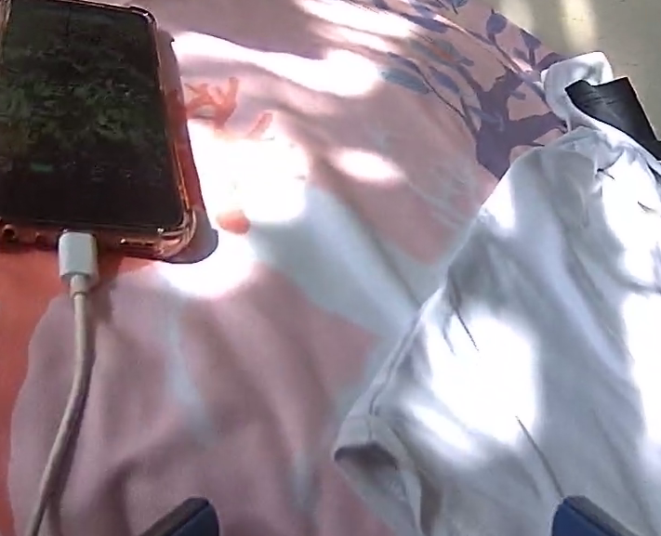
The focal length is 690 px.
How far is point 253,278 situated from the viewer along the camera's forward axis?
0.23 m

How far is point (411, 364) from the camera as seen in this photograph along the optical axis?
8.86 inches

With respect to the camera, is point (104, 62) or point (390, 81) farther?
point (390, 81)

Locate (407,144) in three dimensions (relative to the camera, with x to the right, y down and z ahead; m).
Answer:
(0.038, -0.063, 0.347)

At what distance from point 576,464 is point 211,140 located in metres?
0.19

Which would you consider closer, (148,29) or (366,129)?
(148,29)

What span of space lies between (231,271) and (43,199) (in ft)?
0.22

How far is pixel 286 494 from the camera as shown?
0.18 m

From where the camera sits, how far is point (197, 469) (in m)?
0.17

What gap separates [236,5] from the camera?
0.40 meters

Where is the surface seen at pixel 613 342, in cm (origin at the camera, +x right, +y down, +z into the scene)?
(12.5, 3.1, 28.8)

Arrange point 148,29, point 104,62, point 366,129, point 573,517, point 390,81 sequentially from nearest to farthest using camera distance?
point 573,517 < point 104,62 < point 148,29 < point 366,129 < point 390,81

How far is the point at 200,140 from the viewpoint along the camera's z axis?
27.3cm

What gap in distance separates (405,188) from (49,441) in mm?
200

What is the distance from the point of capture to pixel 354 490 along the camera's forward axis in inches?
7.25

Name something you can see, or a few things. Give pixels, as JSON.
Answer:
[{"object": "white charging cable", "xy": [79, 262]}]

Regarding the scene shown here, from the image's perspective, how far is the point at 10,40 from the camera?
25.3 cm
